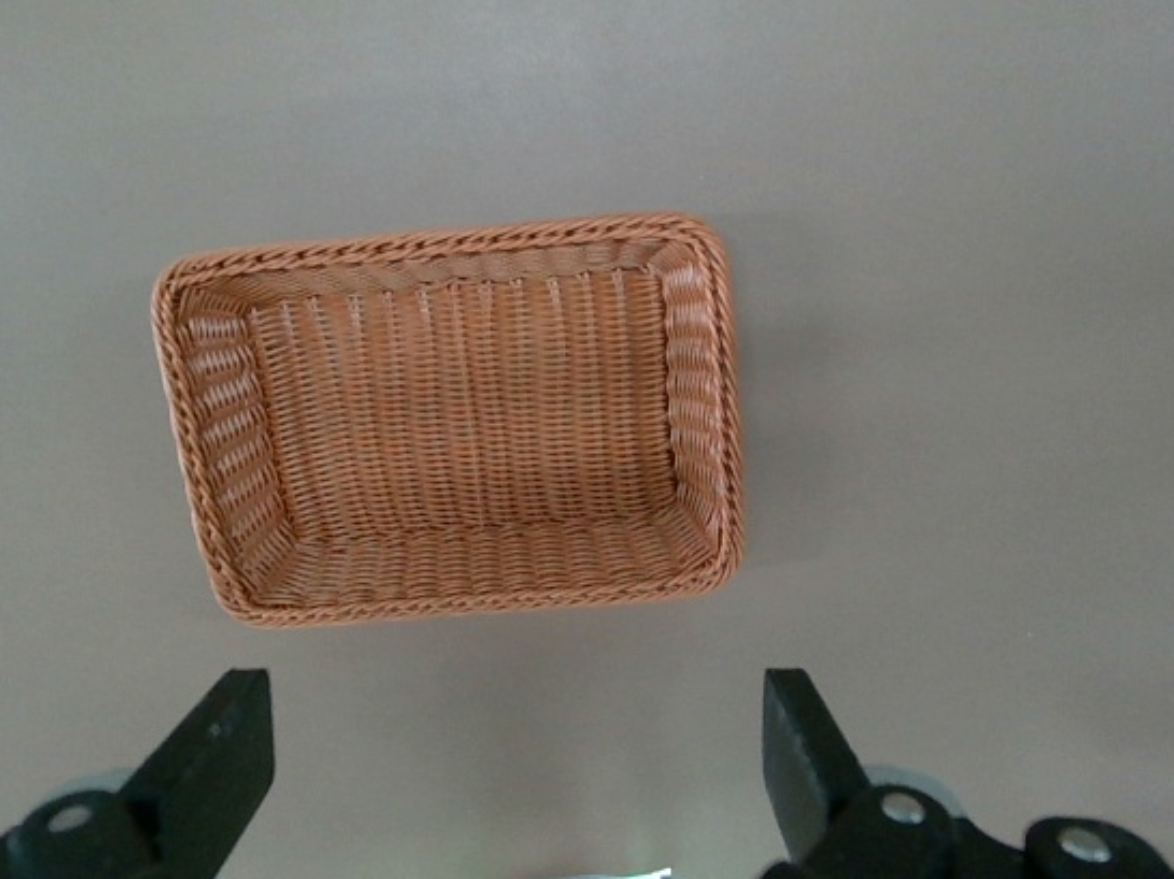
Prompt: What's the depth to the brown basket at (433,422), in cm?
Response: 57 cm

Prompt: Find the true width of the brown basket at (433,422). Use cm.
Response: 24 cm

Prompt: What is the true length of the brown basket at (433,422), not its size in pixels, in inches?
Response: 13 in

